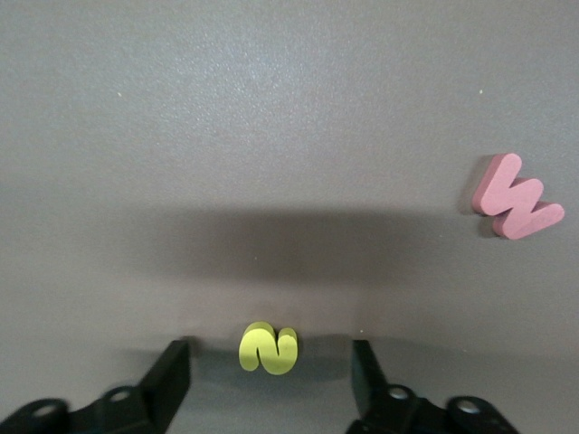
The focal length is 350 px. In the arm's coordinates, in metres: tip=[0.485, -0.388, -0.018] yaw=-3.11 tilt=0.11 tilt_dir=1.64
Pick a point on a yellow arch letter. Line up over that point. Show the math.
Yellow arch letter: at (258, 347)
Where the gripper would land: (270, 353)
Gap right in the picture ~ -0.004 m
Gap up in the picture ~ 0.012 m
Picture right, in the arm's axes = (cos(yaw), sin(yaw)) = (cos(-3.11), sin(-3.11)) = (-1.000, -0.032)
Picture up, in the arm's axes = (-sin(yaw), cos(yaw)) = (0.032, -1.000)
Move = gap right * picture right + gap up * picture up = -0.004 * (-1.000, -0.032) + 0.012 * (0.032, -1.000) = (0.004, -0.012) m
Goal = tip + move = (0.485, -0.388) + (0.004, -0.012) = (0.489, -0.400) m
Length of the move = sqrt(0.004**2 + (-0.012)**2) = 0.013 m
Lined up already (within 0.02 m)? 0.013 < 0.02, so yes
